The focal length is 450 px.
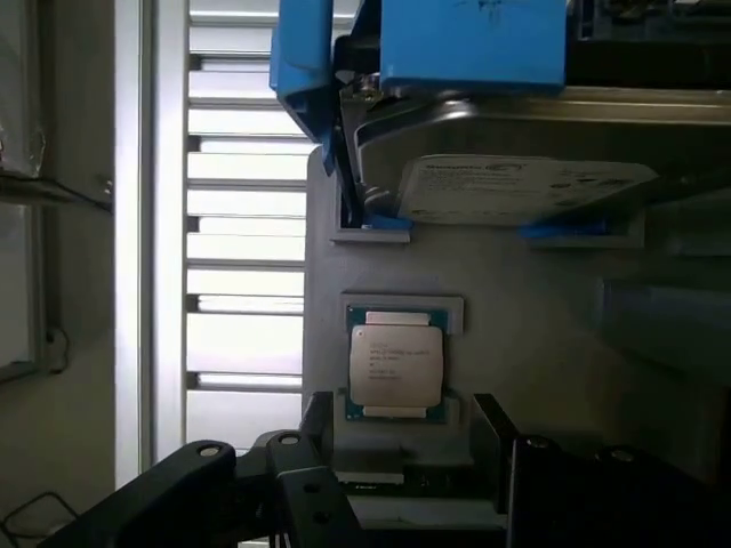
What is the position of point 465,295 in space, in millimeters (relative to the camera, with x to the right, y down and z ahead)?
(48, 8, 216)

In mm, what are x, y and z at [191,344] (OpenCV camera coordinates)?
(-88, 33, 229)

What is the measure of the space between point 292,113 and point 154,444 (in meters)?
0.216

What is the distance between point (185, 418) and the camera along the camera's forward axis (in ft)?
0.757

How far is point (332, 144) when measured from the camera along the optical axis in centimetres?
9.2

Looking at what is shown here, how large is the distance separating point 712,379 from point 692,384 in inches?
3.24

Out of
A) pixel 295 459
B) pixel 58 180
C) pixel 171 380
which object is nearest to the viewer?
pixel 295 459

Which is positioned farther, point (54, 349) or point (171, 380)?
point (54, 349)

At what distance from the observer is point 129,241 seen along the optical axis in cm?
22.4

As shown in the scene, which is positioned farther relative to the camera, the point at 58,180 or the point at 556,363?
the point at 58,180

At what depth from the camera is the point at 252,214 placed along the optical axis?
0.739ft

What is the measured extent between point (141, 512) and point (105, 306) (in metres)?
1.141

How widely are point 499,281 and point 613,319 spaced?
0.054 metres

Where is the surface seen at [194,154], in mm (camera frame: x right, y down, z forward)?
(-85, -63, 224)

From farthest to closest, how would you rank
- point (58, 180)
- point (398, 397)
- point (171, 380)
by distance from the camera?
point (58, 180) → point (171, 380) → point (398, 397)

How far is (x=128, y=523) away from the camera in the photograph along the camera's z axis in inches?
2.85

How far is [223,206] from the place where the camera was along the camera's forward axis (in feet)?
0.740

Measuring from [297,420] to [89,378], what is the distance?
3.486ft

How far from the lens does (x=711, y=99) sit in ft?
0.225

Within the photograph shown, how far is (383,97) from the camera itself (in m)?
0.075

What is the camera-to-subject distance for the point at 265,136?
223 millimetres

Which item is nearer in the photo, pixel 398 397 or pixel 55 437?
pixel 398 397

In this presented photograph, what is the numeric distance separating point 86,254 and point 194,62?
101.1 cm
